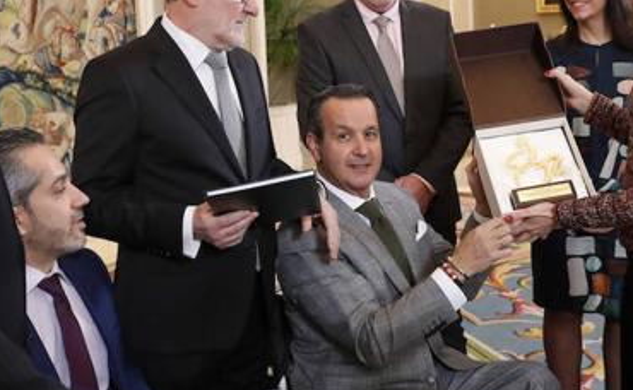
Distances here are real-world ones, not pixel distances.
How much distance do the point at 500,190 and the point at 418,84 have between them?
3.65ft

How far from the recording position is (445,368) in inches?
115

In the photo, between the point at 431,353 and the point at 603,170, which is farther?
the point at 603,170

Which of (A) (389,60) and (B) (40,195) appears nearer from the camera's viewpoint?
(B) (40,195)

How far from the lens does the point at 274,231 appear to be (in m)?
2.85

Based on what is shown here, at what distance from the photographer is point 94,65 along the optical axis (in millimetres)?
2665

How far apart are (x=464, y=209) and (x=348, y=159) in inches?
252

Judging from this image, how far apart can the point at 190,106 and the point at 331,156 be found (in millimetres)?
447

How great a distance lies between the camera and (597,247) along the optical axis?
3.67 m

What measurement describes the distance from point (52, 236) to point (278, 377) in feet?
2.65

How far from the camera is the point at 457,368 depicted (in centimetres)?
289

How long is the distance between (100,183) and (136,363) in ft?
1.58

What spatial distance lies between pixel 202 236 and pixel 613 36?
6.06 ft

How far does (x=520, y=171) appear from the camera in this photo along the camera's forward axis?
283 centimetres

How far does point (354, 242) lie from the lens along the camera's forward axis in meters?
2.74

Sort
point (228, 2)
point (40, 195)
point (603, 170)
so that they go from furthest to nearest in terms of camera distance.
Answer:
1. point (603, 170)
2. point (228, 2)
3. point (40, 195)

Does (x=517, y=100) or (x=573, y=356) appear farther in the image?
(x=573, y=356)

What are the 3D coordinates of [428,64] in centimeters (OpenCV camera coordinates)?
(42, -50, 381)

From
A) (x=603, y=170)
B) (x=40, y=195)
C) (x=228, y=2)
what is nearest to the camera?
(x=40, y=195)

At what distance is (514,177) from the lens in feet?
9.25

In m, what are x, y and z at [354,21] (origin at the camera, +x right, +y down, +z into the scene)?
(0.15, -0.66, 3.82)

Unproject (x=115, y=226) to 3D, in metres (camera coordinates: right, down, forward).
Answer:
(-0.51, 0.08, 2.55)

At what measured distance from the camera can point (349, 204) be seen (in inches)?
112
